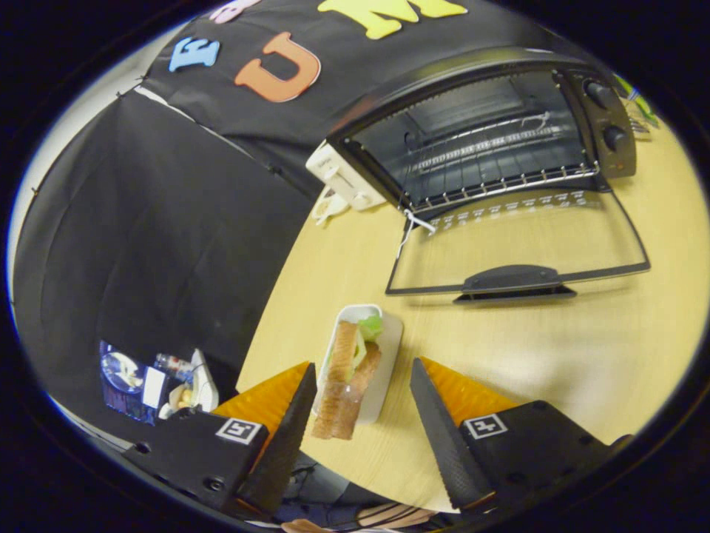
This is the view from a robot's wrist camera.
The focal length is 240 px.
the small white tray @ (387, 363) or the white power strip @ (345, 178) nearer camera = small white tray
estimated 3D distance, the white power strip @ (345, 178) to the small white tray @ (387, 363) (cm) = 32
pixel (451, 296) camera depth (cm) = 23
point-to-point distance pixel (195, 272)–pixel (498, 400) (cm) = 92
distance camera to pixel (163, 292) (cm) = 65
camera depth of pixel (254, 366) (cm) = 39
